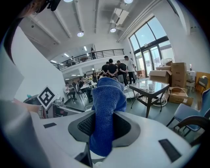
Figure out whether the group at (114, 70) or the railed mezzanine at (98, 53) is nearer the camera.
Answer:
The group, by the look of it.
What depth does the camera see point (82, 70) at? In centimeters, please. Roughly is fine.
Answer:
478 cm or so.
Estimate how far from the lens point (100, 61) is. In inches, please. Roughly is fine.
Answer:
About 179 in.
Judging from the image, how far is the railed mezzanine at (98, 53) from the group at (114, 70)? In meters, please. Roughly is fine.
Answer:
About 3.88 m, straight-line.
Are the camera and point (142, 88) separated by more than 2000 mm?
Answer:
No.
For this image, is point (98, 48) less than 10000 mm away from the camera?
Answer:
Yes.
